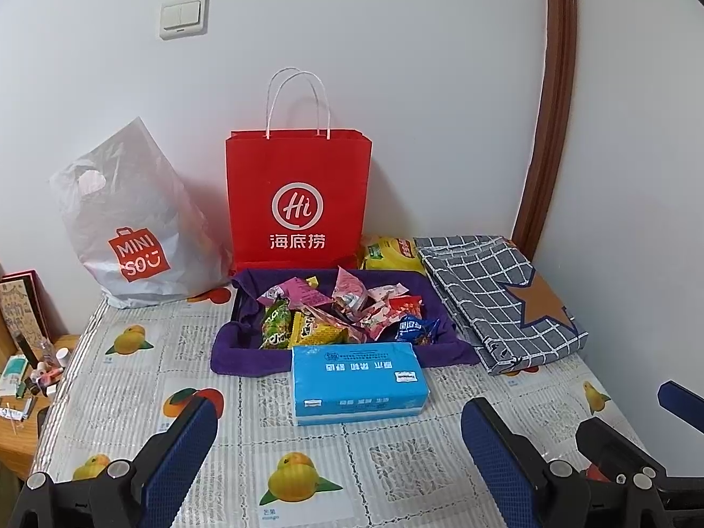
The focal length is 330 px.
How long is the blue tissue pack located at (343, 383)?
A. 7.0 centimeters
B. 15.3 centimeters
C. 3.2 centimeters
B. 15.3 centimeters

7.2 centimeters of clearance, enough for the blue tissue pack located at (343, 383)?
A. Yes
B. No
B. No

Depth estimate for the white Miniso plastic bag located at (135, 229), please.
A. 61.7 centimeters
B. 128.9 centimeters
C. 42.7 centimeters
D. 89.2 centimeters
C. 42.7 centimeters

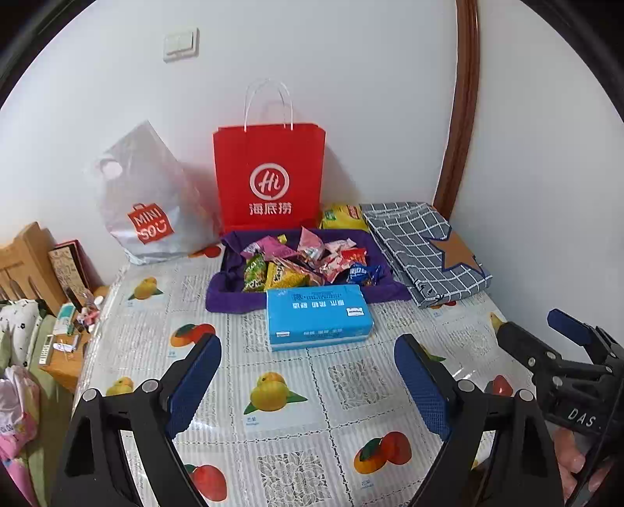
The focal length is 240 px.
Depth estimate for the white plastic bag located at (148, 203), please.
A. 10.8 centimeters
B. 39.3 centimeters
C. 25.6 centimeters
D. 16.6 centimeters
B. 39.3 centimeters

